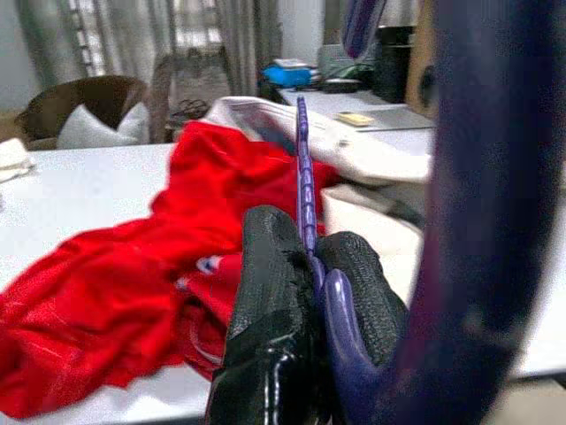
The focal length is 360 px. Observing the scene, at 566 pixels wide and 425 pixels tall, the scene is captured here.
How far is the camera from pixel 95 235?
0.364 meters

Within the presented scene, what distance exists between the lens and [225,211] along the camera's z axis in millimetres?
365

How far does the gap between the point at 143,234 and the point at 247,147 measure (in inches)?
6.10

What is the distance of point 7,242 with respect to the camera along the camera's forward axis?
45.4cm

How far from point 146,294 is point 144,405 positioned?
0.251 feet

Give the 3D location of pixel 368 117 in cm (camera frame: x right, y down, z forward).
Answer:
(24.4, -26.0, 100.5)

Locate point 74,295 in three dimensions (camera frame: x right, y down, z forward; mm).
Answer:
(-153, 63, 260)

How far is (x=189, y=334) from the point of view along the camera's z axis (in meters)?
0.265

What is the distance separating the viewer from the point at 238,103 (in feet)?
1.407

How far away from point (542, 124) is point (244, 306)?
0.171 feet

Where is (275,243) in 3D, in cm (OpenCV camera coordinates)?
(-0.1, 0.7, 7.6)

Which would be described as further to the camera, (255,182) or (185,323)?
(255,182)

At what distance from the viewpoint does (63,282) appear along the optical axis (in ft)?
0.897

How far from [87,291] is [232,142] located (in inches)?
8.44

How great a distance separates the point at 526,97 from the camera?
47mm

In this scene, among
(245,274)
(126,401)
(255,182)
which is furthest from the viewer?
(255,182)

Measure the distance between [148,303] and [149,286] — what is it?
13 mm

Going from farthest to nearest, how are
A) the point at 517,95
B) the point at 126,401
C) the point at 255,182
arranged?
the point at 255,182
the point at 126,401
the point at 517,95

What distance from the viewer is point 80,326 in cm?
25.1

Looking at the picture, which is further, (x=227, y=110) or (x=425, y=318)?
(x=227, y=110)

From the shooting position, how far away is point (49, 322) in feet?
0.814

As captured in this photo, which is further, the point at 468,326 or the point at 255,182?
the point at 255,182

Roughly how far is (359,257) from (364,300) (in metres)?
0.014
